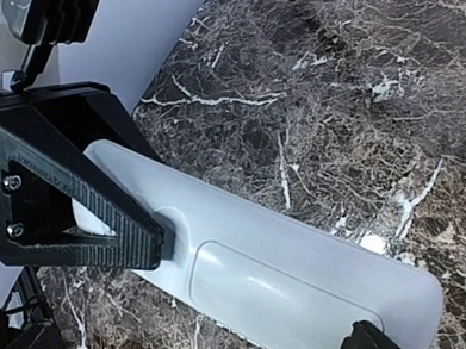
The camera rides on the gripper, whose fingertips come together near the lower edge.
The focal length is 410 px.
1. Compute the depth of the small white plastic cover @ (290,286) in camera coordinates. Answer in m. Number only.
0.107
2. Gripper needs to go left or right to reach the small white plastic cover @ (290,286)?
right
